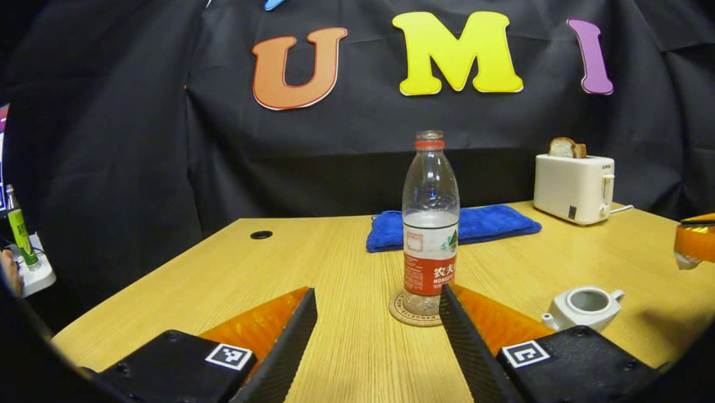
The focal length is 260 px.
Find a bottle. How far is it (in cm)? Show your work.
Position in the image: (429, 192)
Endpoints: (403, 222), (457, 222)
Apparent span = 457 - 403 = 54 px
Physical span ~ 5.3 cm
Distance from the camera = focal length * physical span / apparent span = 260 * 5.3 / 54 = 25.5 cm
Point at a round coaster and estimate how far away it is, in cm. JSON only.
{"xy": [414, 319], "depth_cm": 23.6}
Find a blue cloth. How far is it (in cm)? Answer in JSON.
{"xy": [491, 223], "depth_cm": 47.2}
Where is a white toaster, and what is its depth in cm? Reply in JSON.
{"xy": [575, 180], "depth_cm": 44.7}
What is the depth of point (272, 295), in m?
0.29
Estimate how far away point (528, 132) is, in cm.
61.3
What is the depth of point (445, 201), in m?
0.24
